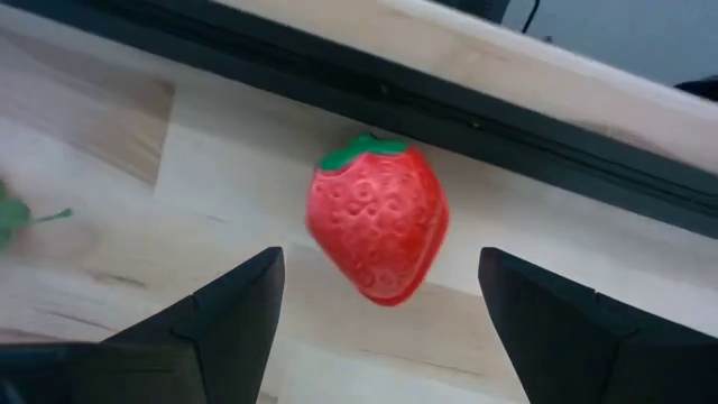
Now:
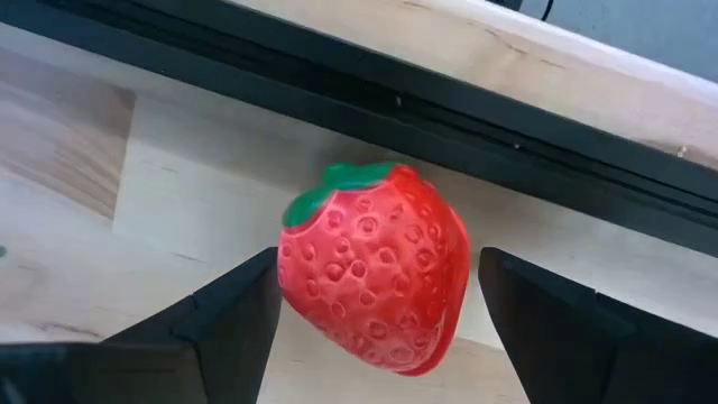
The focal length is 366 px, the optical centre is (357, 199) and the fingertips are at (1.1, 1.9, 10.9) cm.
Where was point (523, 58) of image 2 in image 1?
[485, 57]
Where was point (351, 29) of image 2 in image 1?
[348, 34]
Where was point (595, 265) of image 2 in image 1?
[546, 221]
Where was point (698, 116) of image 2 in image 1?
[625, 104]
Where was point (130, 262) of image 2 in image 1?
[170, 223]
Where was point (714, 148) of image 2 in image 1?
[634, 129]
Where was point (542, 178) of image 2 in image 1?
[499, 151]
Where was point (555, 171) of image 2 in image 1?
[508, 144]
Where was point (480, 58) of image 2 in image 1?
[449, 56]
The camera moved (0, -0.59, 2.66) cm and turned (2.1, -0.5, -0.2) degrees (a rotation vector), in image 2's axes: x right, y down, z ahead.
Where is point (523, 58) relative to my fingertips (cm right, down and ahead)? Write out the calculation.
In image 1: (485, 57)
Lens distortion: small
Without the rotation = (485, 57) rotated by (-2.1, 0.5, 0.2) degrees = (487, 72)
Parallax in x = 487 - 523 = -36 px
Pixels from centre = 487 - 357 = 130 px
Depth = (focal length * move right - pixels from centre * move ahead) / parallax = (366 * 0 - 130 * 2.66) / (-36) = (0 - 345.8) / (-36) = -345.8 / (-36) = 9.6 cm
Right of the camera = (x - centre x) * depth / focal length = (523 - 357) * 9.6 / 366 = 4.4 cm
Down from the camera = (y - centre y) * depth / focal length = (58 - 199) * 9.6 / 366 = -3.7 cm
Offset = (right, down, depth) - fingertips = (4.4, -3.7, 9.6) - (1.1, 1.9, 10.9) = (3.3, -5.6, -1.3) cm
Between the fingers? no
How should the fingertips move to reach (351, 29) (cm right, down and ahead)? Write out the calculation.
In image 1: (348, 34)
Lens distortion: small
Without the rotation = (348, 34) rotated by (-2.1, 0.5, 0.2) degrees = (352, 50)
Parallax in y = 50 - 29 = 21 px
Pixels from centre = 50 - 199 = -149 px
Depth = (focal length * move down - pixels from centre * move ahead) / parallax = (366 * (-0.59) - (-149) * 2.66) / 21 = (-215.94 - (-396.34)) / 21 = 180.4 / 21 = 8.6 cm
Right of the camera = (x - centre x) * depth / focal length = (351 - 357) * 8.6 / 366 = -0.1 cm
Down from the camera = (y - centre y) * depth / focal length = (29 - 199) * 8.6 / 366 = -4.0 cm
Offset = (right, down, depth) - fingertips = (-0.1, -4.0, 8.6) - (1.1, 1.9, 10.9) = (-1.2, -5.9, -2.3) cm
Between the fingers? no
